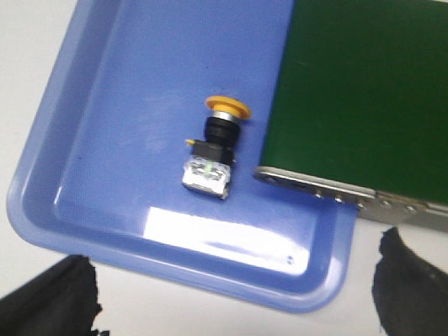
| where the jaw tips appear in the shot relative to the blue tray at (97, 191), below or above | below |
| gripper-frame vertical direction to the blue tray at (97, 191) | down |
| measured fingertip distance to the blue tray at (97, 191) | 26 cm |
